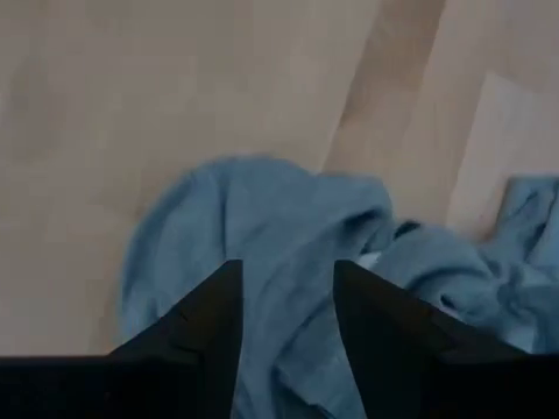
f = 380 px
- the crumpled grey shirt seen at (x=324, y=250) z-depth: 18.7 cm
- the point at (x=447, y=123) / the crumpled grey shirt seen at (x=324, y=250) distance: 12.1 cm
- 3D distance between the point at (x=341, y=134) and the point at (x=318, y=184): 4.6 cm
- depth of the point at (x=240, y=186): 18.4 cm
